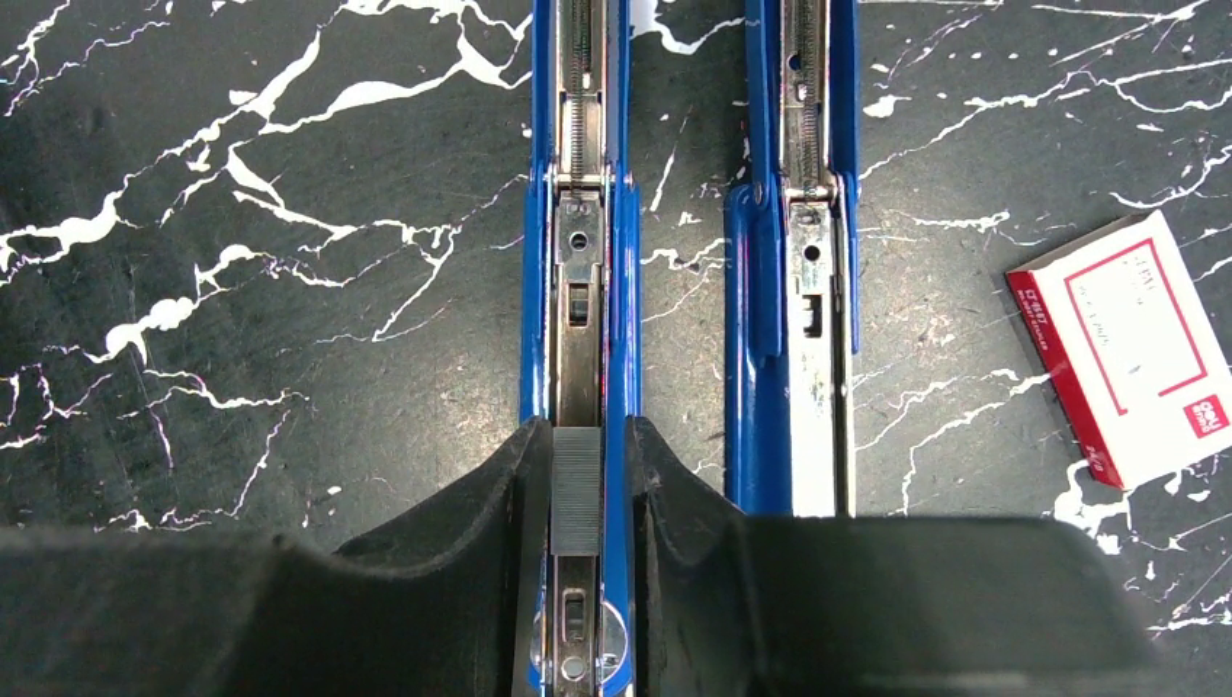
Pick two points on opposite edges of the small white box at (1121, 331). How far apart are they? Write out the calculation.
Actual span ≈ 7.1 cm
Opposite edges: (1081, 238), (1182, 468)
Span in the image = √((1182 - 1081)² + (468 - 238)²) = 251 px
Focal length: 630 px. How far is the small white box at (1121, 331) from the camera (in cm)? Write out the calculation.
Depth = focal length × actual span / span in the image = 630 × 7.1 / 251 = 17.8 cm
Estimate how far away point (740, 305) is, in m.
0.175
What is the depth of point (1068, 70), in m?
0.179
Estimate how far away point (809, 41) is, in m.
0.156
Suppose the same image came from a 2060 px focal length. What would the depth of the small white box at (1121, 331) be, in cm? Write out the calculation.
Depth = focal length × actual span / span in the image = 2060 × 7.1 / 251 = 58.3 cm
